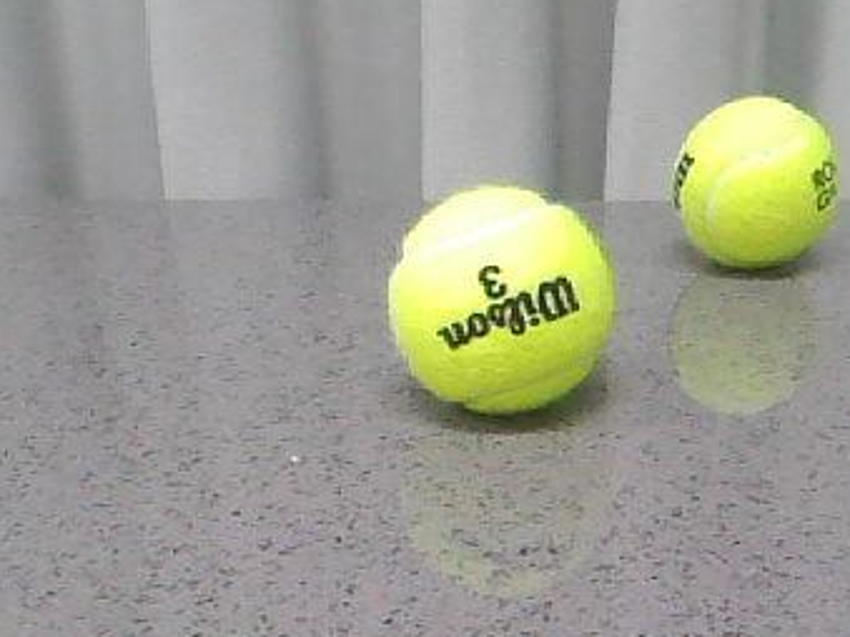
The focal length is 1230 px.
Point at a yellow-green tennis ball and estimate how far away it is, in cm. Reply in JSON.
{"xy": [500, 297], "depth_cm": 36.4}
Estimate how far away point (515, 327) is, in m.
0.364
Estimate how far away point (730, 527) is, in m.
0.329
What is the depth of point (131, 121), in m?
0.655
